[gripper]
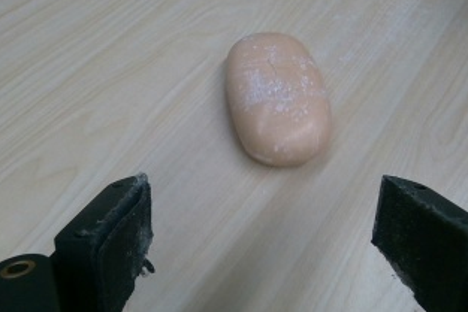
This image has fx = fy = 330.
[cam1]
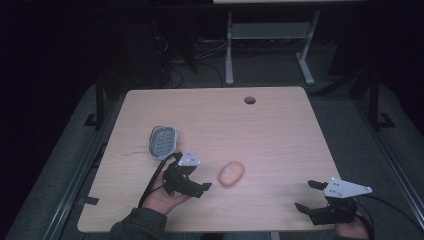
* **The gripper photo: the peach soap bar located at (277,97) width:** 57 millimeters.
